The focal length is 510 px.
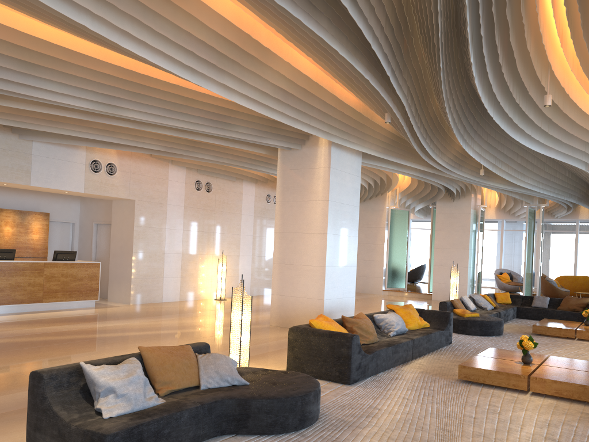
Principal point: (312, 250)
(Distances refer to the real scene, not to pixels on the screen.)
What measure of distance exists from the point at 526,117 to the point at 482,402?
487 cm

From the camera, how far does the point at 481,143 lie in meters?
9.58

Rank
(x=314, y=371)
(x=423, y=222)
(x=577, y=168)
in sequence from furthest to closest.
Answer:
(x=423, y=222) → (x=577, y=168) → (x=314, y=371)

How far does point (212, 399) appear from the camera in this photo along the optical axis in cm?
400

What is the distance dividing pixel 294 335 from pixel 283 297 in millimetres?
3942

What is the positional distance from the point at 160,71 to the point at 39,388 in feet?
17.3

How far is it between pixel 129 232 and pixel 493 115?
916 centimetres

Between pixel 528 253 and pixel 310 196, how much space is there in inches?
413

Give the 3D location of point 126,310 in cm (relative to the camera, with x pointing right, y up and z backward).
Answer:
(-418, -135, -1152)

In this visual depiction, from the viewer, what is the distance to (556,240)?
2321cm

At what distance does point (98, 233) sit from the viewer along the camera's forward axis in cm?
1390

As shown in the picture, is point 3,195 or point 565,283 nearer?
point 3,195

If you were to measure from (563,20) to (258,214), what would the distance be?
11.9 meters

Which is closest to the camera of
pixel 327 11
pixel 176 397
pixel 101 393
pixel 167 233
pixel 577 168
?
pixel 101 393

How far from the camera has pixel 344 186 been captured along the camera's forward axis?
10081 millimetres

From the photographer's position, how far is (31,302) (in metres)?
10.6

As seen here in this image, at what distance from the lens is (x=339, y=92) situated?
26.0ft

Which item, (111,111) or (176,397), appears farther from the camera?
(111,111)

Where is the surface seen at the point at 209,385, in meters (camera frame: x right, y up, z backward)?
(-0.87, -1.14, -4.33)

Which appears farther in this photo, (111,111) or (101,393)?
(111,111)

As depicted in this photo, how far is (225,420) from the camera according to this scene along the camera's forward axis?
13.2ft

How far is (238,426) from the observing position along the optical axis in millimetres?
4054

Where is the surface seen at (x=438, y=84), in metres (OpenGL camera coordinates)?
(1.59, 2.09, -6.43)
